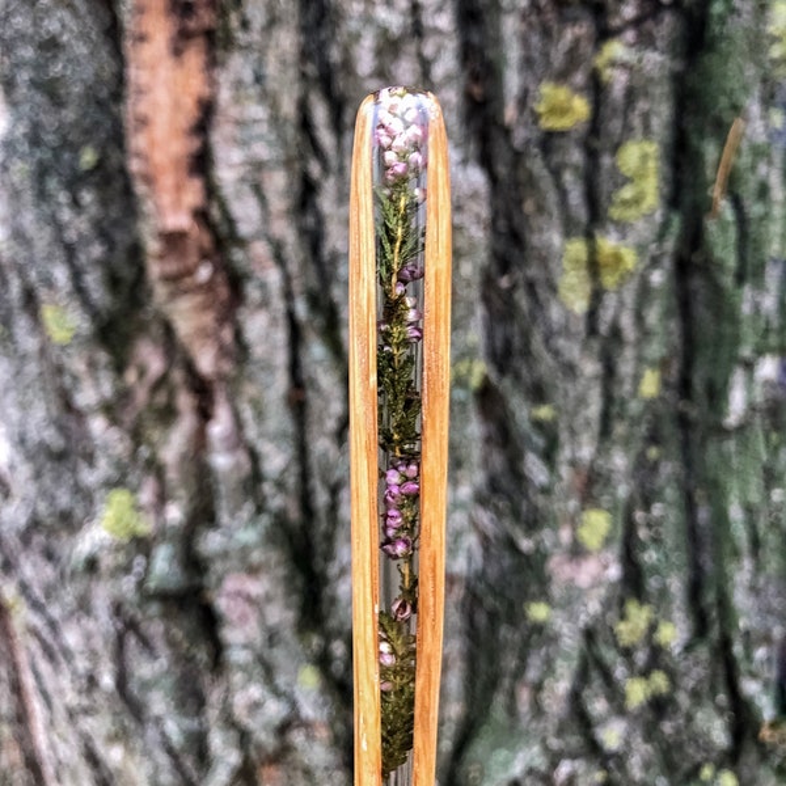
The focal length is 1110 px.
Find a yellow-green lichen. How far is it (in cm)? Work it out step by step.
Pixel: (639, 181)
Endpoints: (629, 220), (645, 139)
Span in the image = sqrt((645 - 629)**2 + (220 - 139)**2) = 83 px
Real span ~ 1.3 cm
Depth = focal length * real span / span in the image = 1110 * 1.3 / 83 = 17.4 cm
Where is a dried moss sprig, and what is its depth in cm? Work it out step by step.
Pixel: (401, 397)
Endpoints: (385, 774), (401, 88)
Span in the image = sqrt((401 - 385)**2 + (774 - 88)**2) = 686 px
Real span ~ 9.5 cm
Depth = focal length * real span / span in the image = 1110 * 9.5 / 686 = 15.4 cm
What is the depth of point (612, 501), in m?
0.179
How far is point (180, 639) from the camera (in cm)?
17.7
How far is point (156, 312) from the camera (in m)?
0.169
